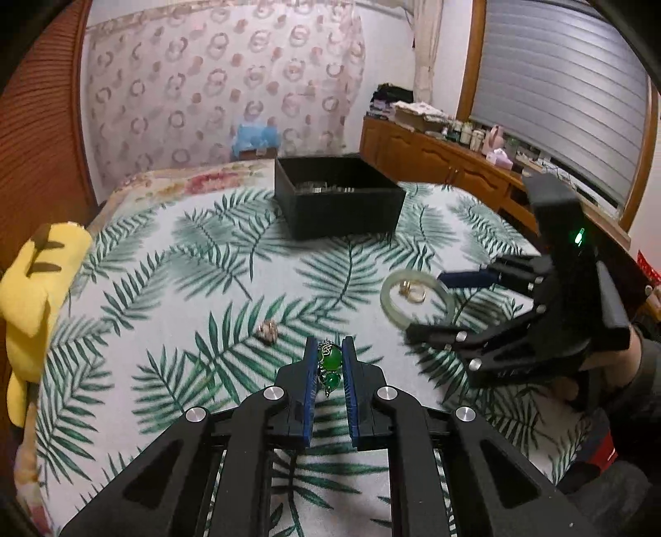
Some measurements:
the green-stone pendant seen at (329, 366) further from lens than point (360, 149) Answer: Nope.
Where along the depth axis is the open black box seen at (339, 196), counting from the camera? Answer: 24.2 cm.
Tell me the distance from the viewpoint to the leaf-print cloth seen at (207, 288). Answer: 20.5 cm.
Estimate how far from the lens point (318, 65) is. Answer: 149.5 cm.
